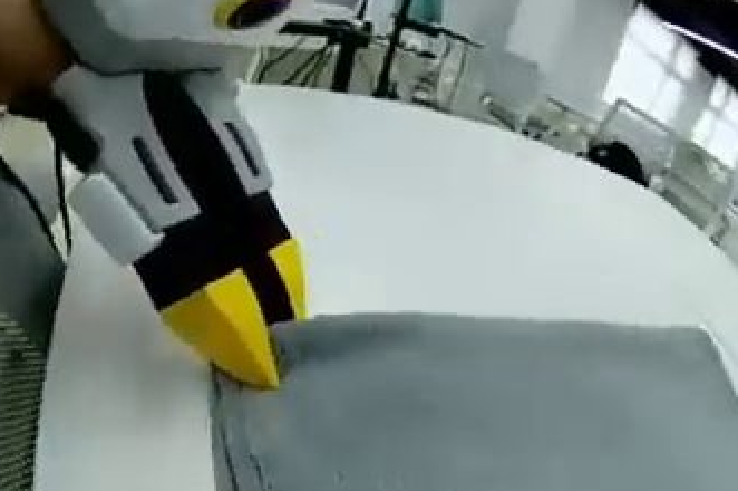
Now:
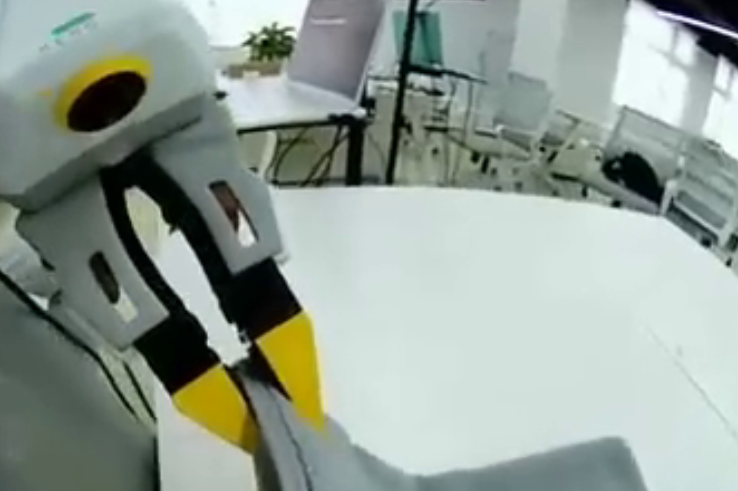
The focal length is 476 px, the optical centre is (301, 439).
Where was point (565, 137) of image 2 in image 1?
[550, 122]
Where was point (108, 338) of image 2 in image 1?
moved
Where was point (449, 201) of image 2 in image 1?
[449, 128]
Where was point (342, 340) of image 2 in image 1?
[323, 195]
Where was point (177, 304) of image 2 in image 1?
moved
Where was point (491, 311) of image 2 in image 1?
[497, 206]
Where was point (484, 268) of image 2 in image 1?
[485, 174]
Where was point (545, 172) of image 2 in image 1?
hidden
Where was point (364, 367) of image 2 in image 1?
[351, 221]
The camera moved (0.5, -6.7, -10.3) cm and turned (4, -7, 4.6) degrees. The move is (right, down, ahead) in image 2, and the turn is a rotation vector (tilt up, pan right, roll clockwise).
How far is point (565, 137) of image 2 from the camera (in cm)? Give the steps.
In image 1: (550, 122)
Lens distortion: too large to triangulate
Depth ≈ 272.6 cm
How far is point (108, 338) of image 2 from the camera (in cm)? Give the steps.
In image 1: it moved, so can't triangulate
Depth ≈ 14.9 cm
